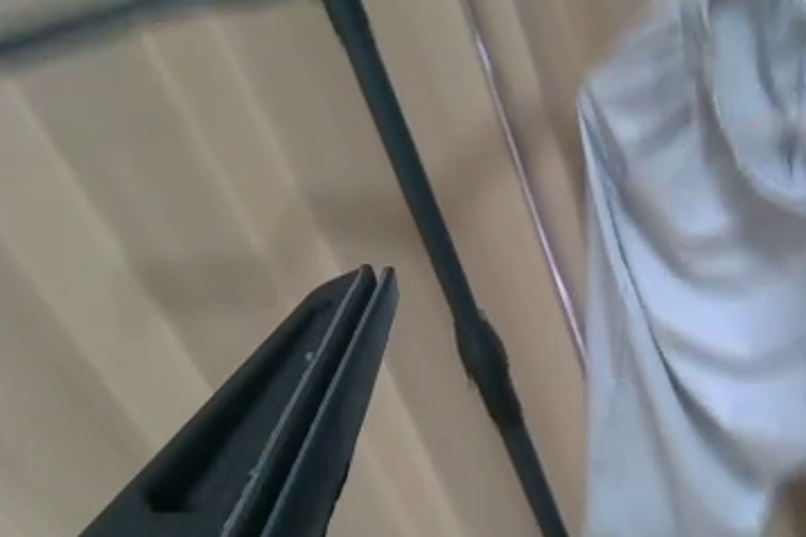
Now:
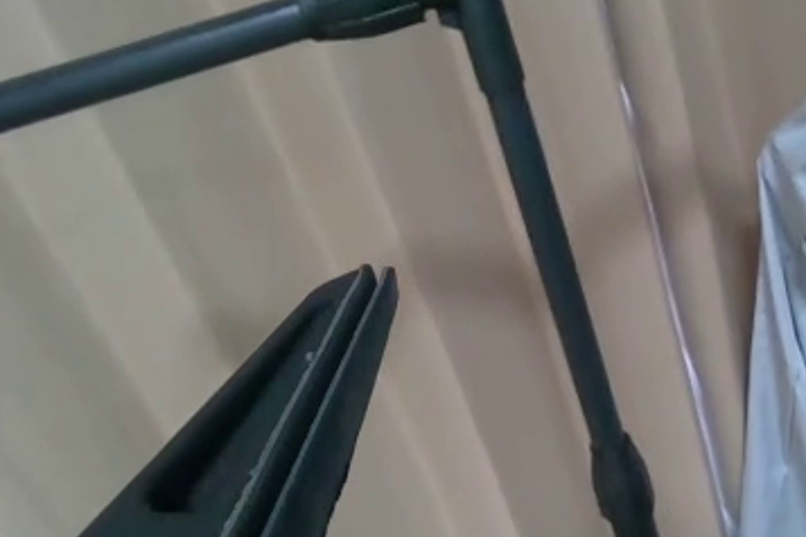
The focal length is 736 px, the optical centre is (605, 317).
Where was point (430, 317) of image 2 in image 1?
[328, 252]
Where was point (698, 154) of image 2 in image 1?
[551, 103]
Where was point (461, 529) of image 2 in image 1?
[375, 439]
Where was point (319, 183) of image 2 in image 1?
[222, 140]
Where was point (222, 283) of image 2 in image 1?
[142, 231]
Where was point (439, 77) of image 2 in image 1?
[319, 45]
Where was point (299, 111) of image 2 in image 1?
[198, 78]
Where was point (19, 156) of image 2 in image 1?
out of view
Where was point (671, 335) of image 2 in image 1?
[545, 261]
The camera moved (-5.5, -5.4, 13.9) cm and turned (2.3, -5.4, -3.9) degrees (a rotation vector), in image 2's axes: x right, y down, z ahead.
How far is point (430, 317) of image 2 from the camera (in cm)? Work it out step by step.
Match in image 1: (328, 252)
Lens distortion: small
Corrected for the turn = (328, 252) rotated by (-2.3, 5.4, 3.9) degrees = (409, 267)
Disparity in y = 267 - 317 = -50 px
Pixels from centre = 267 - 317 = -50 px
Depth = (focal length * move down - pixels from centre * move ahead) / disparity = (736 * (-5.4) - (-50) * 13.9) / (-50) = (-3974.4 - (-695)) / (-50) = -3279.4 / (-50) = 65.6 cm
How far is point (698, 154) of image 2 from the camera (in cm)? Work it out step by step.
Match in image 1: (551, 103)
Lens distortion: small
Corrected for the turn = (551, 103) rotated by (-2.3, 5.4, 3.9) degrees = (634, 134)
Disparity in x = 634 - 698 = -64 px
Pixels from centre = 634 - 605 = 29 px
Depth = (focal length * move right - pixels from centre * move ahead) / disparity = (736 * (-5.5) - 29 * 13.9) / (-64) = (-4048 - 403.1) / (-64) = -4451.1 / (-64) = 69.5 cm
